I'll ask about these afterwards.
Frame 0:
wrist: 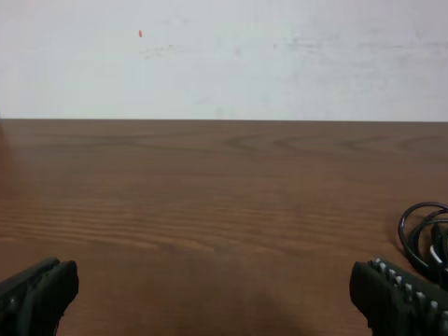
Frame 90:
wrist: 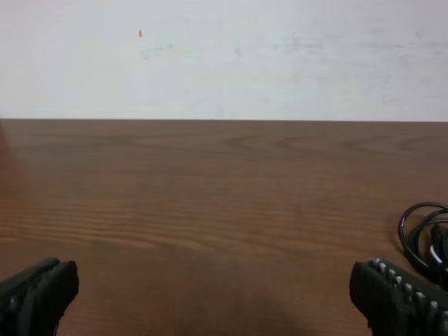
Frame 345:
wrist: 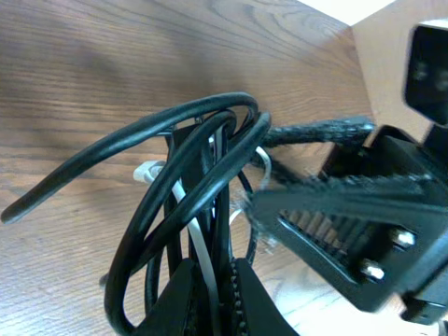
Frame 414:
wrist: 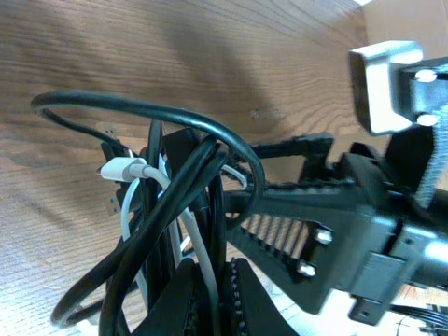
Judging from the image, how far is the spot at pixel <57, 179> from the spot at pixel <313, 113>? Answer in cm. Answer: 46.0 centimetres
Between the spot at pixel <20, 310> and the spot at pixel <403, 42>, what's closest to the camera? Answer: the spot at pixel <403, 42>
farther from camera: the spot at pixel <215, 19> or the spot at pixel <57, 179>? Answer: the spot at pixel <215, 19>
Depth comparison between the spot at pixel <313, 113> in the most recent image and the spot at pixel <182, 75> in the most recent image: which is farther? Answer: the spot at pixel <313, 113> in the most recent image
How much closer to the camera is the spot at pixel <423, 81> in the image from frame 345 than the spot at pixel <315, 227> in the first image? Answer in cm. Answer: 20.9 centimetres
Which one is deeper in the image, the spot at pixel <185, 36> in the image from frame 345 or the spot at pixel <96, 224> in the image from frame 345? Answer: the spot at pixel <185, 36> in the image from frame 345
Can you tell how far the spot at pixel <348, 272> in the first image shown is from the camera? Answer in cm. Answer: 29.8 centimetres
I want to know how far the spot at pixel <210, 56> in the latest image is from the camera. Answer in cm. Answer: 41.4 centimetres
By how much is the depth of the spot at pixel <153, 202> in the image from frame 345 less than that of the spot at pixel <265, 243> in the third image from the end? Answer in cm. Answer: 23.1 centimetres
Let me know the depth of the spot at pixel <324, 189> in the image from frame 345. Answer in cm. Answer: 12.6 centimetres
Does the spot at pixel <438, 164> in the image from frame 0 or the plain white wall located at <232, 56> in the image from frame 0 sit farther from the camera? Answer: the plain white wall located at <232, 56> in the image from frame 0
